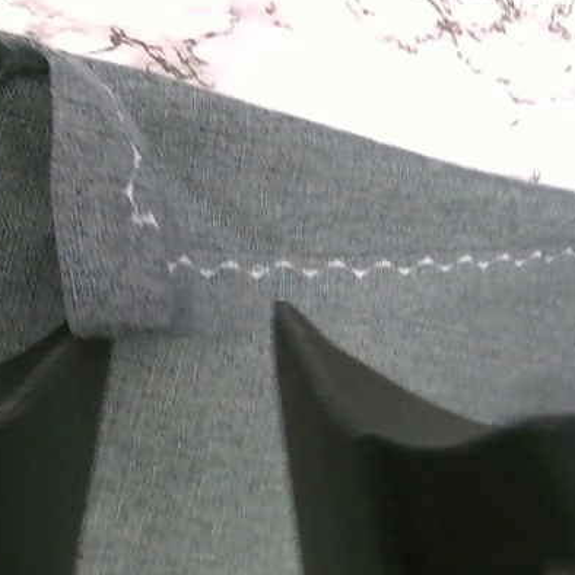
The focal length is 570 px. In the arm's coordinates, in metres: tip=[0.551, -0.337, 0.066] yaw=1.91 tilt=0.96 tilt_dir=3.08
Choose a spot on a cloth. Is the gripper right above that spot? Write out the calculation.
Cloth: pixel (113, 234)
Spot straight below the gripper: (157, 307)
Error right in the image ≈ -0.017 m
Error up in the image ≈ 0.022 m
Image right, in the arm's axes = (cos(yaw), sin(yaw)) = (cos(1.91), sin(1.91)) = (-0.333, 0.943)
Image up, in the arm's axes = (-sin(yaw), cos(yaw)) = (-0.943, -0.333)
Move = error right × image right + error up × image up = -0.017 × (-0.333, 0.943) + 0.022 × (-0.943, -0.333) = (-0.015, -0.023) m
New position = tip + move = (0.551, -0.337) + (-0.015, -0.023) = (0.536, -0.360) m
Length of the move = √((-0.015)² + (-0.023)²) = 0.027 m
Lined up (within 0.02 m)? 0.027 ≥ 0.02, so no
